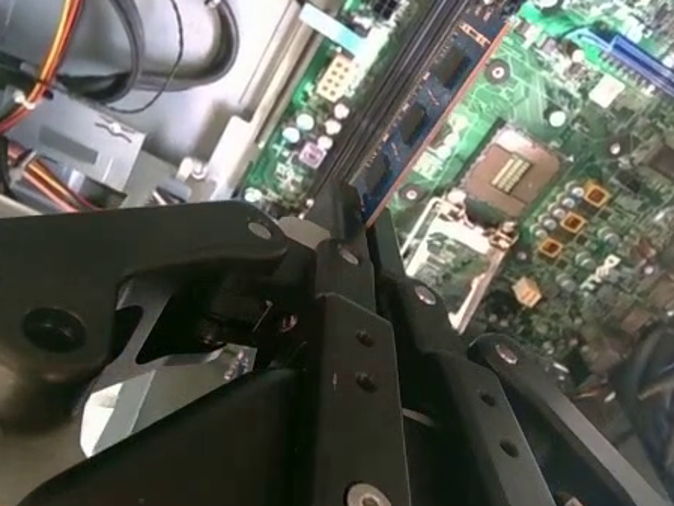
Relative to the camera, the surface at (673, 408) sits at a depth of 10.8 in.
The 3D distance between the surface at (270, 85) and the surface at (551, 226) comes to 6.5 in.
In this image, the depth of the surface at (270, 85) is roughly 11.8 in.
